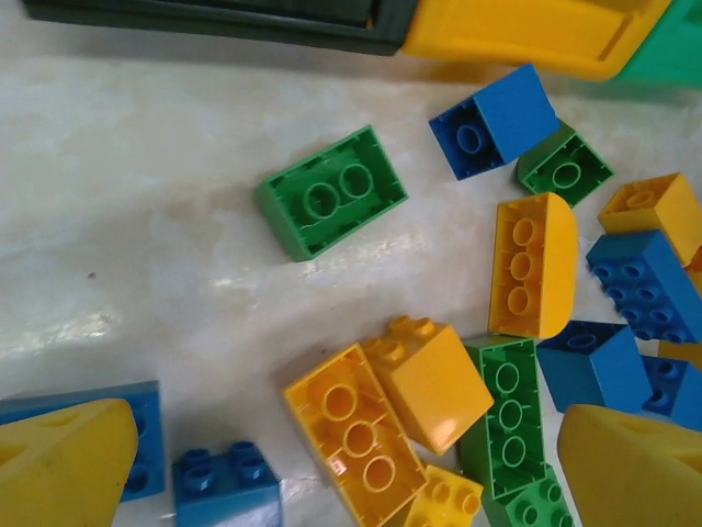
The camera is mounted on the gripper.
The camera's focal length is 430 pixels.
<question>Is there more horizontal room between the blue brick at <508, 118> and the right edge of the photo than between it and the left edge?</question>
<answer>No</answer>
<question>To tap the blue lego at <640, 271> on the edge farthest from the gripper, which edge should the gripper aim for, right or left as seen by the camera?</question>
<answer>Right</answer>
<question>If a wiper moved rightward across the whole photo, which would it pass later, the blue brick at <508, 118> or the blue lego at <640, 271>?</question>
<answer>The blue lego</answer>
